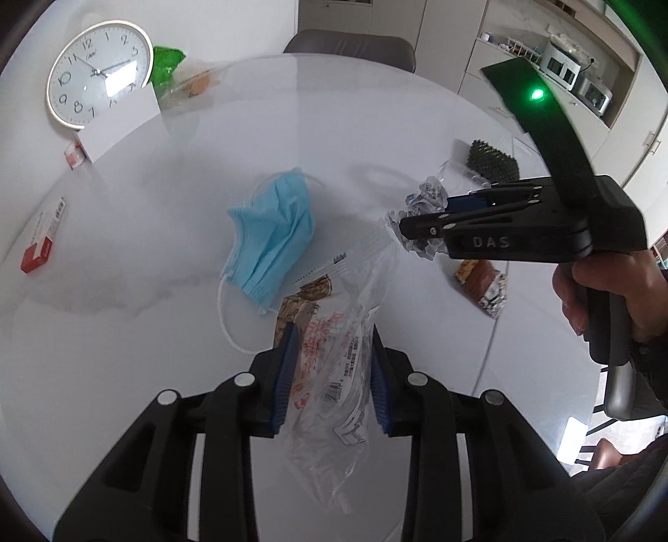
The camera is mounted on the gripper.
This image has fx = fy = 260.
<question>Looking at this photo, what's the depth of the spot at pixel (379, 446)? Give it in m.</question>
<answer>0.16 metres.</answer>
<question>the depth at the spot at pixel (319, 174)? Give it in m.</question>
<answer>0.30 metres.</answer>
<question>What depth would a depth sensor at the camera report for the spot at pixel (438, 115)? Give it in m.</question>
<answer>0.43 metres.</answer>
<question>How far is the spot at pixel (543, 203) from the spot at pixel (319, 174)? Give it in m.</question>
<answer>0.25 metres.</answer>
<question>I'd like the distance from the camera to the spot at pixel (394, 114). Give it in m.</question>
<answer>0.40 metres.</answer>
<question>Please determine how far apart the spot at pixel (172, 210) and the spot at pixel (329, 219) are. Give it in m.</question>
<answer>0.19 metres.</answer>
<question>closer to camera: the spot at pixel (543, 203) or the spot at pixel (172, 210)?</question>
<answer>The spot at pixel (543, 203).</answer>
<question>Is the camera more than 0.6 metres away from the spot at pixel (329, 219)? True or false?</question>
<answer>False.</answer>
